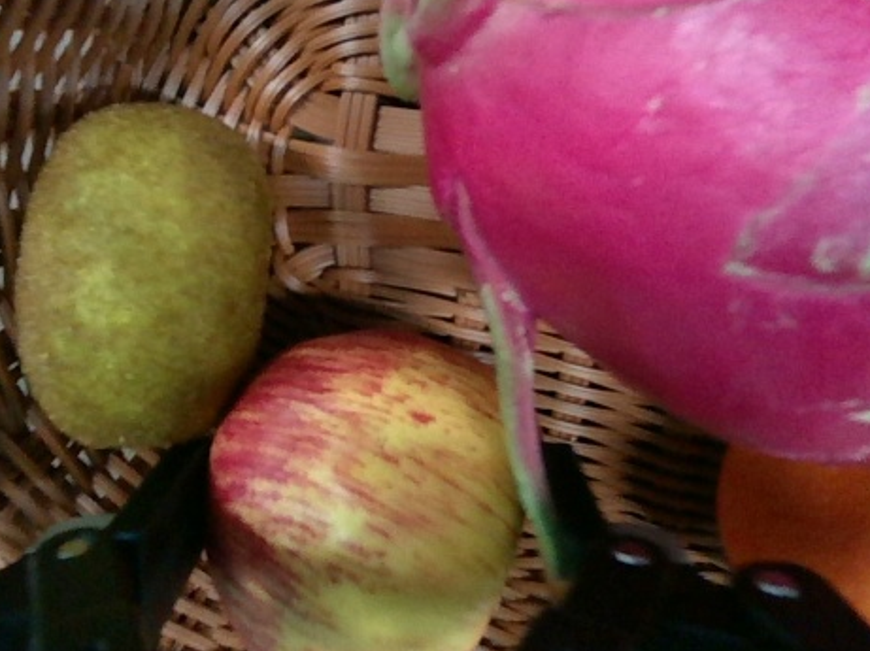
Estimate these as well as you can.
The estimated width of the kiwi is 4.3 centimetres.
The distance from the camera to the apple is 12.3 centimetres.
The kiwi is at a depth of 12.0 centimetres.
